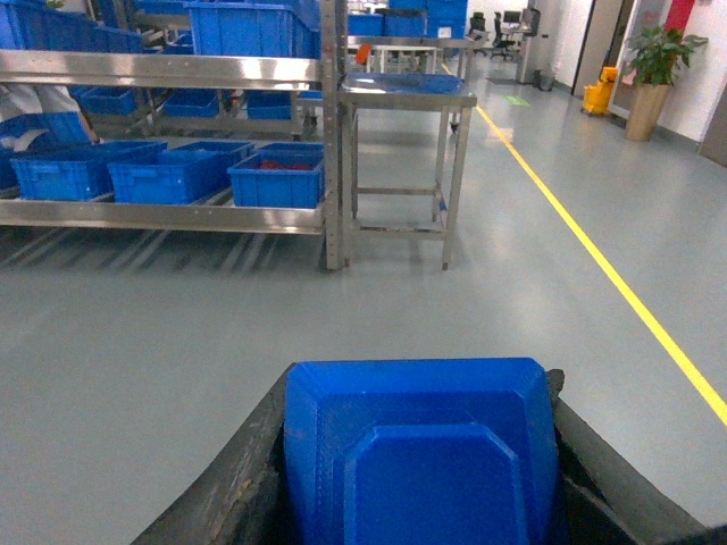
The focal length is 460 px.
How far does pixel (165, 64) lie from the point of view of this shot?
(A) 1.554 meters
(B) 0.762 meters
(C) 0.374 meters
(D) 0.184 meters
A
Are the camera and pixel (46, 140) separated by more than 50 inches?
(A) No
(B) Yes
B
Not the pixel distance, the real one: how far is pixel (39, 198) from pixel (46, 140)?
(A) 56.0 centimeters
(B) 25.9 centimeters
A
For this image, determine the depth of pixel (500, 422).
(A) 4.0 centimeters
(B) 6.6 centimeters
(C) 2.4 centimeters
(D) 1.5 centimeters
B
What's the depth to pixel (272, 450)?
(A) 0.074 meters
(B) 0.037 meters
A
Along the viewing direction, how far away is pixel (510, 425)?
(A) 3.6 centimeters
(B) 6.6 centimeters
B
